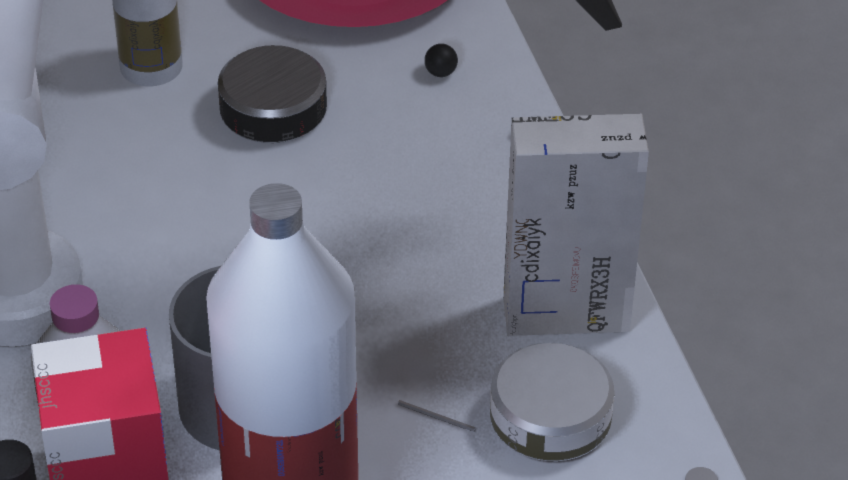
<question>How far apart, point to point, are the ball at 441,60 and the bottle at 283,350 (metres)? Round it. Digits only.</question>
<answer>0.6</answer>
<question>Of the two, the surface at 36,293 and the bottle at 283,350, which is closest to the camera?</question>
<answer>bottle at 283,350</answer>
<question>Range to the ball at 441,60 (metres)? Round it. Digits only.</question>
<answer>1.8</answer>
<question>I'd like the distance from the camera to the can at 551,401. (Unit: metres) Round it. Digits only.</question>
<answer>1.6</answer>
